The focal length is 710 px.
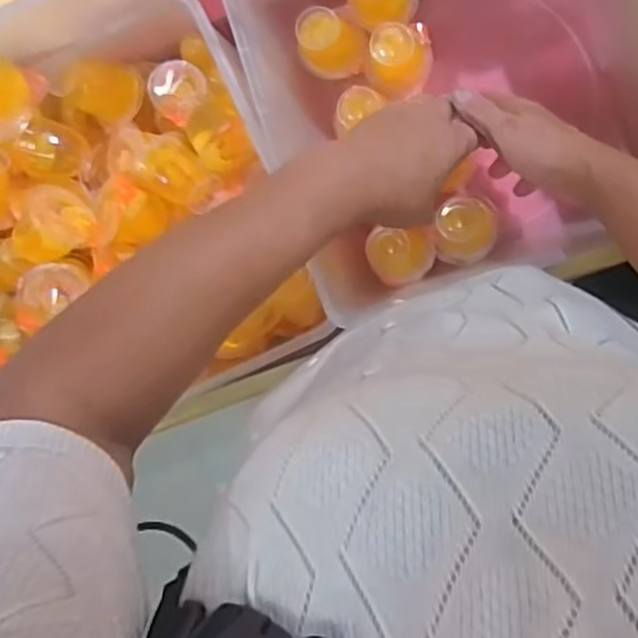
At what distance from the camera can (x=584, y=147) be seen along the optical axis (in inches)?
17.15

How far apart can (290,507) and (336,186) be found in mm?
210

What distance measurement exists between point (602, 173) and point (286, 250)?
0.206m

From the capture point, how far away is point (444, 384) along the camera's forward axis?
0.974 feet

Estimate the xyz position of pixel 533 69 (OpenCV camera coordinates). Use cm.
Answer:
(19.7, -22.9, 60.2)

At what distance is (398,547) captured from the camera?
25.0 centimetres

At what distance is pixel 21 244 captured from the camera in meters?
0.569

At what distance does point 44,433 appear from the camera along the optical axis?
1.138 ft

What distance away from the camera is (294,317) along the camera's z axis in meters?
0.589

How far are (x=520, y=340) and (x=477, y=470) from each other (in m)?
0.128

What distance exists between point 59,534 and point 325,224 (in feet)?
0.682

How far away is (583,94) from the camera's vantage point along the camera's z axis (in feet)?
1.924

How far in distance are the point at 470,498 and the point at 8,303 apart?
0.466m

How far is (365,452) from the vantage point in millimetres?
276

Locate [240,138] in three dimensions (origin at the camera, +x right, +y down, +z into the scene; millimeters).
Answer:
(-61, -149, 569)

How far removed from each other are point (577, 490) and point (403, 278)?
0.353 m

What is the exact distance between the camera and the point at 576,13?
0.577 meters

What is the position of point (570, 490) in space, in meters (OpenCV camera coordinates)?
(0.088, 0.057, 0.249)
